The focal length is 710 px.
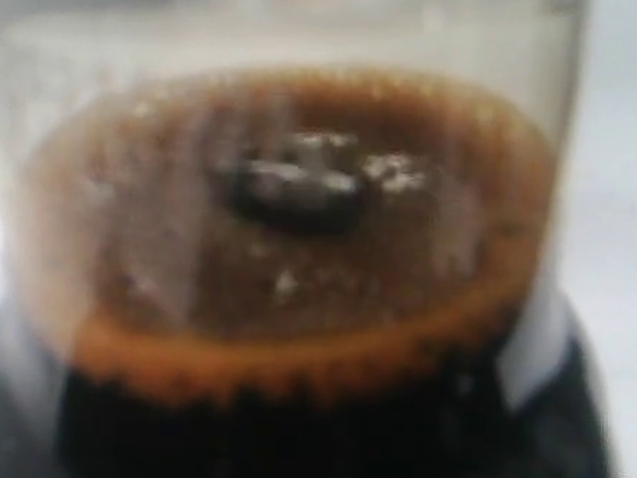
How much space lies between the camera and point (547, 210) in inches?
14.64

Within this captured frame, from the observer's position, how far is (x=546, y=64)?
49.0 centimetres

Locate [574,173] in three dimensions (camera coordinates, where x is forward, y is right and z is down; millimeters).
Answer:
(397, 137, -36)

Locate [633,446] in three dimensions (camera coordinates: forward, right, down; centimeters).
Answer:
(25.6, 10.8, 7.2)

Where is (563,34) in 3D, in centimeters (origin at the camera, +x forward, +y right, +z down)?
(52.7, 17.5, -14.6)

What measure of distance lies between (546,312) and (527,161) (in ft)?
0.389

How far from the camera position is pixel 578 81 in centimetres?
48.1

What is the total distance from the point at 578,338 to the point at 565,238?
69mm

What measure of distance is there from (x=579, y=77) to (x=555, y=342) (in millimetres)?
249

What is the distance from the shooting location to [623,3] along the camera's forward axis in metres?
0.580

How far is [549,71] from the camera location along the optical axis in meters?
0.484

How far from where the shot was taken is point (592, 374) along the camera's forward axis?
0.931 ft

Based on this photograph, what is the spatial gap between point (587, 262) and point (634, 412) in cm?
8.7

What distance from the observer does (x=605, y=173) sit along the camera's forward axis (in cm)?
39.4

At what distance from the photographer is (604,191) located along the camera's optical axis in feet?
1.249

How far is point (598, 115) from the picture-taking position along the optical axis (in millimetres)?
443
